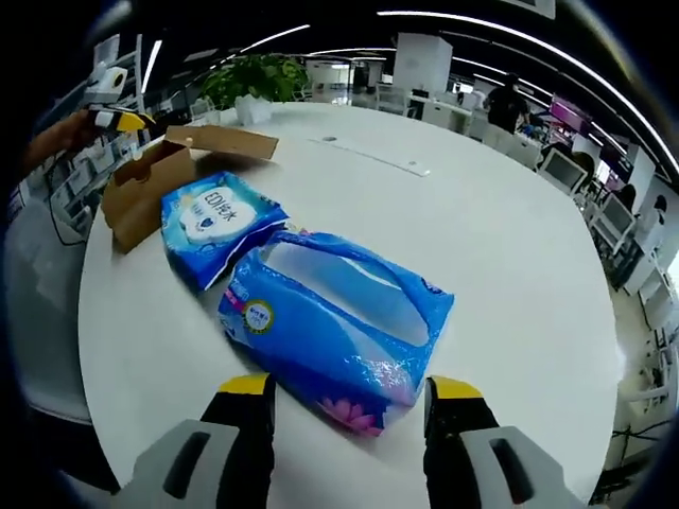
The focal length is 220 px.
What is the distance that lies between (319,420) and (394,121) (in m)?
0.898

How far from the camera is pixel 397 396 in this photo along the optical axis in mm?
87

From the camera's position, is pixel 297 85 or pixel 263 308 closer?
pixel 263 308

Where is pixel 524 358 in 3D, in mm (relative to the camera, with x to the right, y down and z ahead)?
(151, 74, 139)

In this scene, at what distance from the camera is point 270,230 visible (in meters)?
0.169

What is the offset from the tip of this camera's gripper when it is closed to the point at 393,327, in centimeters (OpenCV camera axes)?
(0.9, -3.0, -2.5)

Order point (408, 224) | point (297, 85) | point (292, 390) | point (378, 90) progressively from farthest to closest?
point (378, 90), point (297, 85), point (408, 224), point (292, 390)

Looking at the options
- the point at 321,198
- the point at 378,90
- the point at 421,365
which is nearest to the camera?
the point at 421,365

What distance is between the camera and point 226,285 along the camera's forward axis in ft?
0.578

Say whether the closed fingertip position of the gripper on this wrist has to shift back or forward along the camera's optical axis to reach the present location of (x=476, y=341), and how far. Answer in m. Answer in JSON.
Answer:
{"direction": "forward", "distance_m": 0.025}

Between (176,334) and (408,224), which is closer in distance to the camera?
(176,334)

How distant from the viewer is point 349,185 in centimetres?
30.1

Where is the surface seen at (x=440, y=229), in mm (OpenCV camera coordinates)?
(107, -50, 245)

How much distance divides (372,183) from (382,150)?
178 millimetres

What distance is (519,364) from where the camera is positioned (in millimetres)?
137

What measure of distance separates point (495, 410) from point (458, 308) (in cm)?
9.3

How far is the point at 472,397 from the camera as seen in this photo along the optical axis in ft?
0.242

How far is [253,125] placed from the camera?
24.47 inches

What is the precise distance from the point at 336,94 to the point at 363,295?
618.5 cm

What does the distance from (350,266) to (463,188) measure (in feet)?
1.062

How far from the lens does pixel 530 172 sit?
1.791 feet

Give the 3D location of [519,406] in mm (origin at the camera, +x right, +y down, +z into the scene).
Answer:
(131, 103, 112)

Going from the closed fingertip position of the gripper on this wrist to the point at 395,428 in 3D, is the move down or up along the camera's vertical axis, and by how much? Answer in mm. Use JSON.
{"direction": "down", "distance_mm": 41}

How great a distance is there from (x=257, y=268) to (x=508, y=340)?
202 millimetres

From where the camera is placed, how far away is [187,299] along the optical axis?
16.3 cm

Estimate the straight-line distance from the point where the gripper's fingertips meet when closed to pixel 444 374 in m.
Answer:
0.058

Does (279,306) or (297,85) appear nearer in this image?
(279,306)
